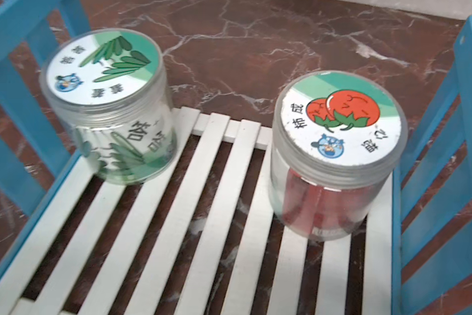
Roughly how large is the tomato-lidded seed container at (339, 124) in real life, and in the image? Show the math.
True size: about 11.3 cm
Edge pixels: (289, 227), (363, 78)
Size in pixels = sqrt((363 - 289)^2 + (227 - 78)^2) = 166 px
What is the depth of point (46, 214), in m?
0.268
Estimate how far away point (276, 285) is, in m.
0.239
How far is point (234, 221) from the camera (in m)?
0.284
